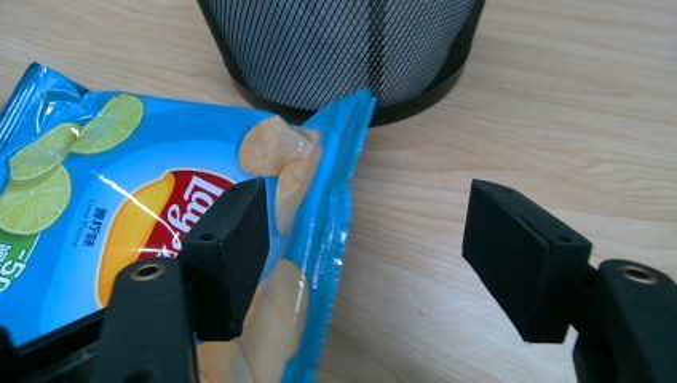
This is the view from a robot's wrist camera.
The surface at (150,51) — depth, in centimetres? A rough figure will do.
I'd say 32 centimetres.
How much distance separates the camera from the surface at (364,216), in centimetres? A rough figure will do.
19 centimetres from the camera.
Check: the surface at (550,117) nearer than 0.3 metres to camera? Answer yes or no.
Yes.
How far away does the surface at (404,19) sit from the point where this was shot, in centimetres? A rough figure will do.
18 centimetres or so.
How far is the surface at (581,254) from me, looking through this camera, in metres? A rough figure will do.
0.07 metres, roughly.
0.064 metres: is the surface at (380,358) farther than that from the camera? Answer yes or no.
Yes.
